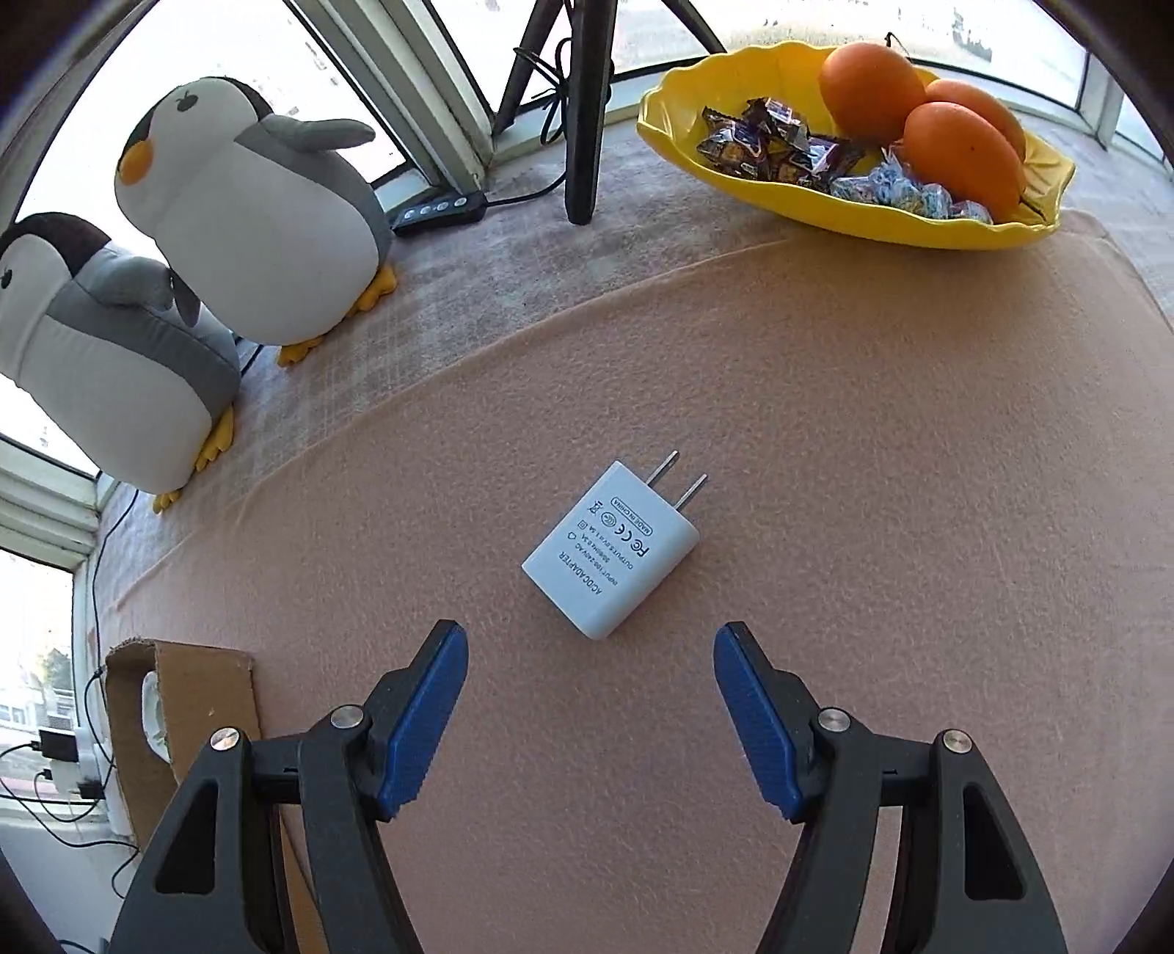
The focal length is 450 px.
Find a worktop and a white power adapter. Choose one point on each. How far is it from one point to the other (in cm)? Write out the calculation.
Worktop: pixel (881, 456), depth ~ 14.0 cm
White power adapter: pixel (613, 547), depth ~ 13.6 cm
Gap in the image plane ~ 10.4 cm
Depth gap = 14.0 - 13.6 = 0.4 cm
Total distance = sqrt(gap in the image plane**2 + depth gap**2) = sqrt(10.4**2 + 0.4**2) = 10.4 cm
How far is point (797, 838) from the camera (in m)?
0.113
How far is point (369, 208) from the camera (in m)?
0.200
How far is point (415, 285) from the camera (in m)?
0.233
